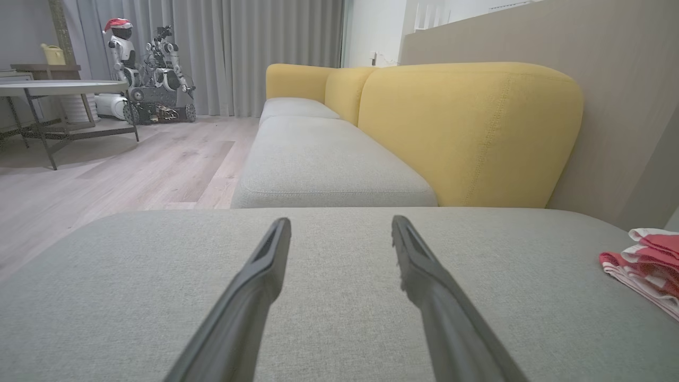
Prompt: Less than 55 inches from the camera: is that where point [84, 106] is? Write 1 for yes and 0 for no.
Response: 0

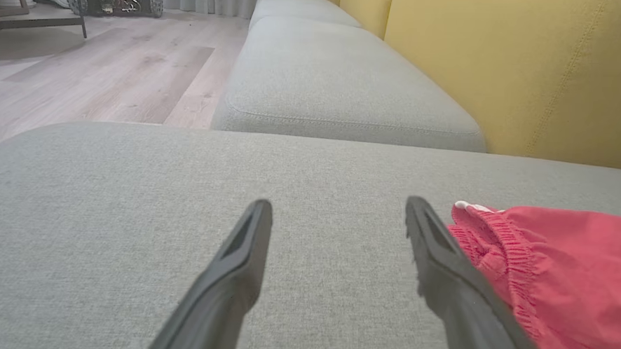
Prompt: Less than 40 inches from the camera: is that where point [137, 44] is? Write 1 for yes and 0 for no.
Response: 0

